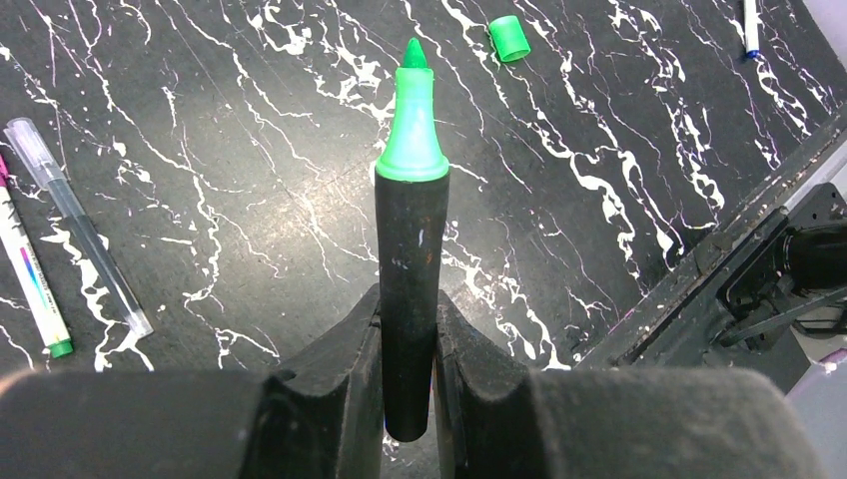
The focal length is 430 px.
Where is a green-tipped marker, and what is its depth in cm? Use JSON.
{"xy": [413, 165], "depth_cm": 8.5}
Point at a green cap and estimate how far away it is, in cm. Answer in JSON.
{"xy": [503, 29], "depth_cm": 34.2}
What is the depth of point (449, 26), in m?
0.343
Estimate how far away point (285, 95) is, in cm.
29.7
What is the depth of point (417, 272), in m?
0.094
